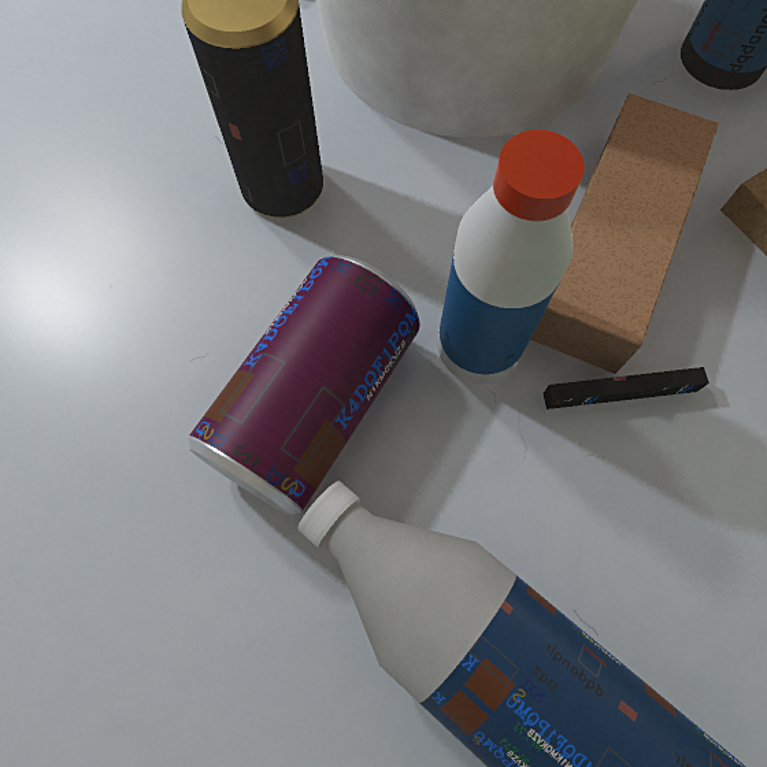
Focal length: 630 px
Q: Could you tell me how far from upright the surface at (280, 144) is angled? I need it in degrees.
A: 0
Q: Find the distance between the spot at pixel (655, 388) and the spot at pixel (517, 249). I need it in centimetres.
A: 15.0
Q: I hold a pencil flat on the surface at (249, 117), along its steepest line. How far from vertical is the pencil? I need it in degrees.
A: 0
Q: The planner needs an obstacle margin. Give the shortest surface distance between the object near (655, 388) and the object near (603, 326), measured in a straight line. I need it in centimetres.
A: 0.6
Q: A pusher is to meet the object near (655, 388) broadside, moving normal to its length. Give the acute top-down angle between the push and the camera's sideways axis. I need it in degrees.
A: 83
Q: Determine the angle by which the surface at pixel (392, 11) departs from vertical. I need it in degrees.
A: 3
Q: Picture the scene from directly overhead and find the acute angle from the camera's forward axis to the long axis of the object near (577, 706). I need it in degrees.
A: 49
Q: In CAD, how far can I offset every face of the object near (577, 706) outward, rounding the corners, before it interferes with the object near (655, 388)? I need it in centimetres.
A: 9.3
